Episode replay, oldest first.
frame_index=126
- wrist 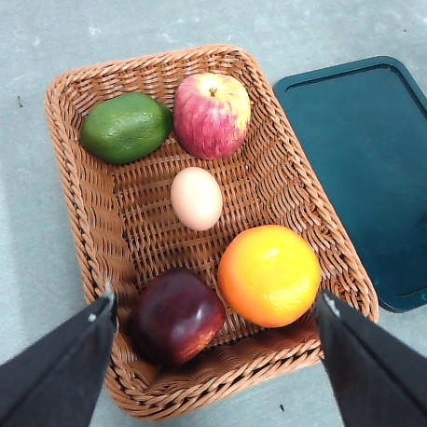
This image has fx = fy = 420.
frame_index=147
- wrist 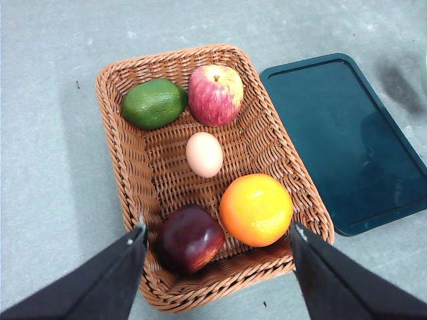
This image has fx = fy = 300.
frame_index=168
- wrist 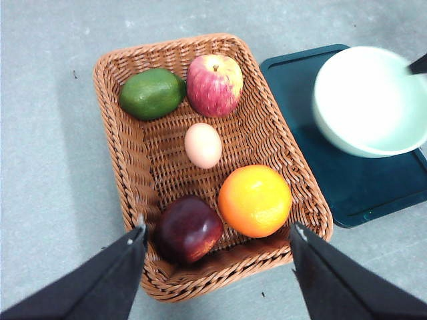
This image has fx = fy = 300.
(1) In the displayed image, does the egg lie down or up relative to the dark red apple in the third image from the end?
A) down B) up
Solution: B) up
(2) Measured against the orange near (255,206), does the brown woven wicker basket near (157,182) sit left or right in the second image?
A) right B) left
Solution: B) left
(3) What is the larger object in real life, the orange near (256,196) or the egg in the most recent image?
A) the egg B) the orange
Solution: B) the orange
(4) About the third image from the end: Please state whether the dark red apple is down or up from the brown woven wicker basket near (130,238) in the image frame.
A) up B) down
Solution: B) down
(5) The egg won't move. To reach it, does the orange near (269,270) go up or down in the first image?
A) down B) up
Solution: B) up
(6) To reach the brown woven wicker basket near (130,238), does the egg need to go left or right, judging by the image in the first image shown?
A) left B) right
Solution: A) left
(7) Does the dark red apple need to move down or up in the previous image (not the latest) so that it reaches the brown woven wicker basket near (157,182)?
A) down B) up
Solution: B) up
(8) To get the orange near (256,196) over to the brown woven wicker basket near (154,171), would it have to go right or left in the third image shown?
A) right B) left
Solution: B) left
